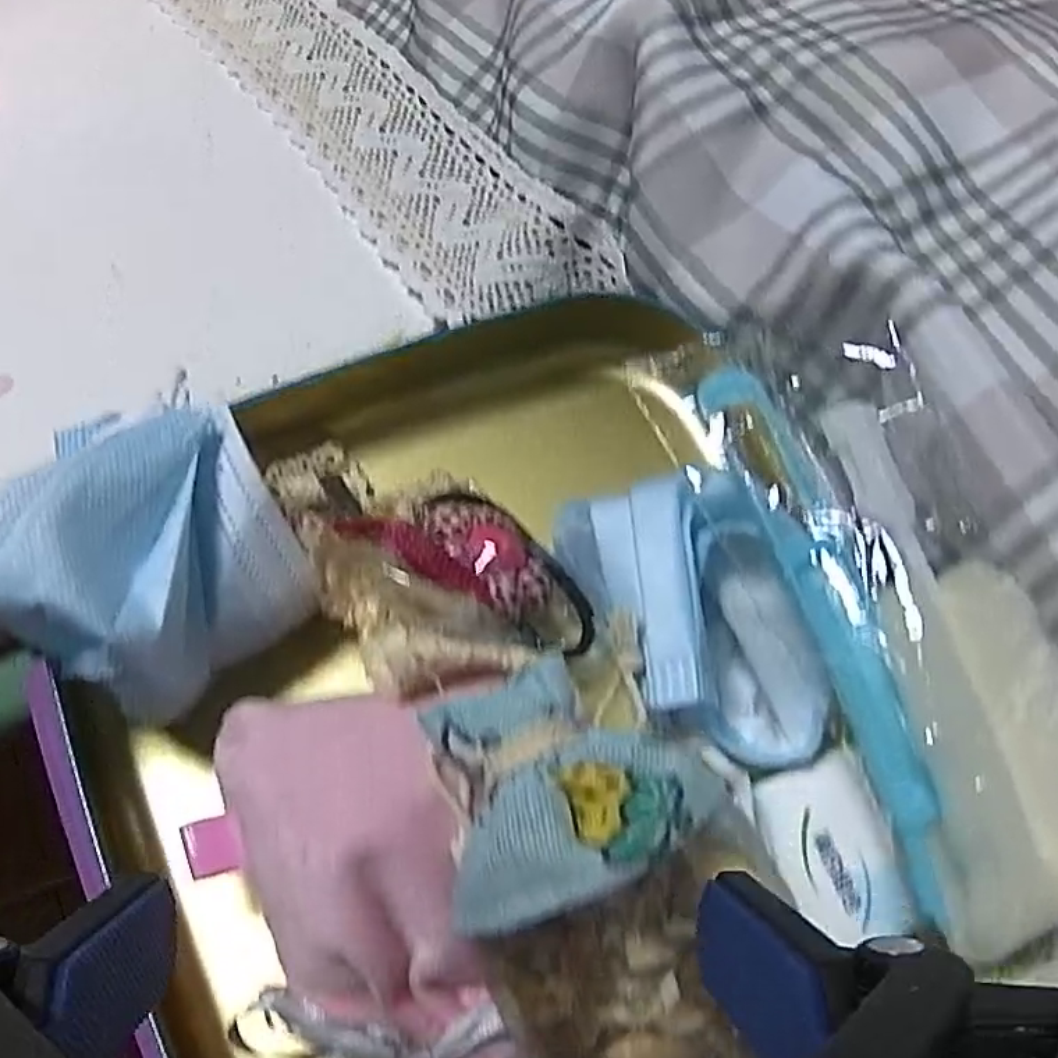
Q1. For an arm entering from the right edge of the camera's view, which of the pink pouch or the blue face mask is first in line?
A1. the pink pouch

Q2. If the arm swaps the places of the blue face mask and the tissue pack, which way does the blue face mask travel in the image, left or right?
A2. right

Q3. From the camera's angle, does the pink pouch head right if it's pushed away from the tissue pack?
A3. no

Q4. With y pointing up, when moving the mouse from the pink pouch to the blue face mask, is the vertical offset negative or positive?
A4. positive

